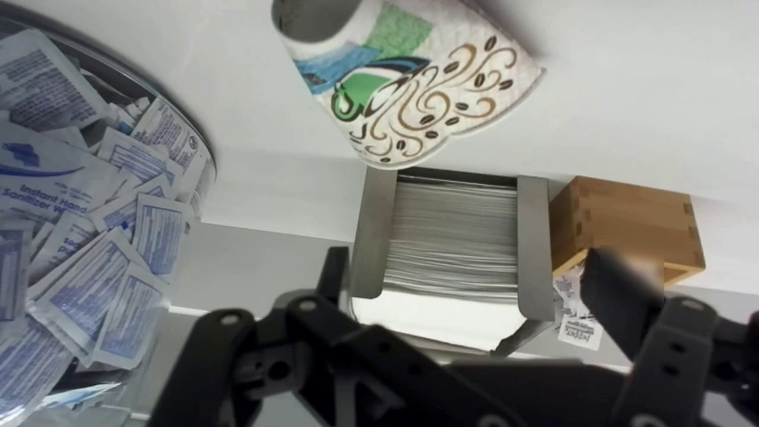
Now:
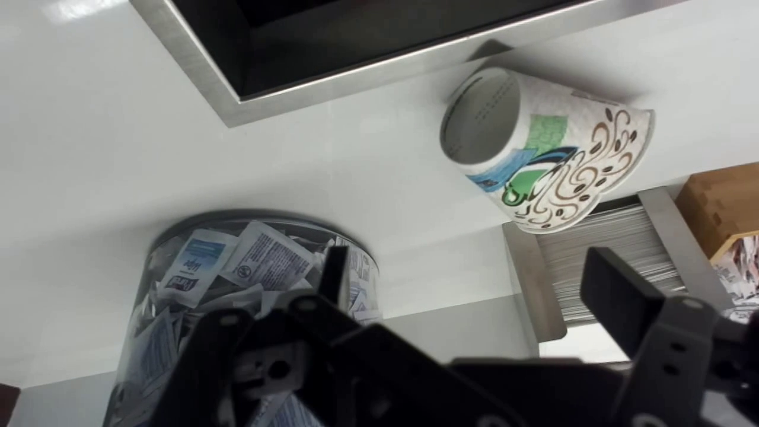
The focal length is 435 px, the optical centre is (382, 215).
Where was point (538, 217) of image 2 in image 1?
[376, 145]
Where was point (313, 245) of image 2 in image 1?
[115, 94]
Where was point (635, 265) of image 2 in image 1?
[481, 249]
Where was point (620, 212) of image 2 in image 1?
[492, 190]
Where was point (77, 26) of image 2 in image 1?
out of view
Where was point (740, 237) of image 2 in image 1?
hidden
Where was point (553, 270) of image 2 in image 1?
[398, 226]
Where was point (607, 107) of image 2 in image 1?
[496, 35]
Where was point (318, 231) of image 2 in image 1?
[132, 82]
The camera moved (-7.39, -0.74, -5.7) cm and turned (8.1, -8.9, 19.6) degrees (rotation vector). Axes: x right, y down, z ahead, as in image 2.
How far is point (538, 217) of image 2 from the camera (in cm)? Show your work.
In image 1: (376, 145)
Lens distortion: small
With the camera's turn undone = (376, 145) rotated by (-8.1, 8.9, -19.6) degrees = (430, 200)
Shift in x = 430 - 538 = -108 px
Pixels from centre = 430 - 382 = 48 px
Depth = (focal length * move right - pixels from centre * move ahead) / shift = (435 * (-7.39) - 48 * (-5.7)) / (-108) = (-3214.65 - (-273.6)) / (-108) = -2941.05 / (-108) = 27.2 cm
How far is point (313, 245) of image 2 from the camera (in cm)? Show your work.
In image 1: (115, 94)
Lens distortion: small
With the camera's turn undone = (115, 94) rotated by (-8.1, 8.9, -19.6) degrees = (190, 240)
Shift in x = 190 - 313 = -123 px
Pixels from centre = 190 - 382 = -192 px
Depth = (focal length * move right - pixels from centre * move ahead) / shift = (435 * (-7.39) - (-192) * (-5.7)) / (-123) = (-3214.65 - 1094.4) / (-123) = -4309.05 / (-123) = 35.0 cm
